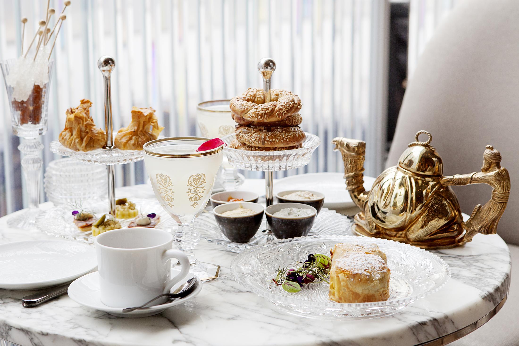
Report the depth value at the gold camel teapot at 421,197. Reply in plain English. The gold camel teapot at 421,197 has a depth from the camera of 103.8 cm.
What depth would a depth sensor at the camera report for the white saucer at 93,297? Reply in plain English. The white saucer at 93,297 appears at a camera distance of 86.9 cm.
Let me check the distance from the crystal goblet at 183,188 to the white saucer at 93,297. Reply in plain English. The 3D distance between the crystal goblet at 183,188 and the white saucer at 93,297 comes to 16.3 cm.
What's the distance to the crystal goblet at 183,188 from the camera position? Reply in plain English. The crystal goblet at 183,188 has a depth from the camera of 93.8 cm.
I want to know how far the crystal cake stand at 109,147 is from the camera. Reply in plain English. Relative to the camera, the crystal cake stand at 109,147 sits at a depth of 113.2 cm.
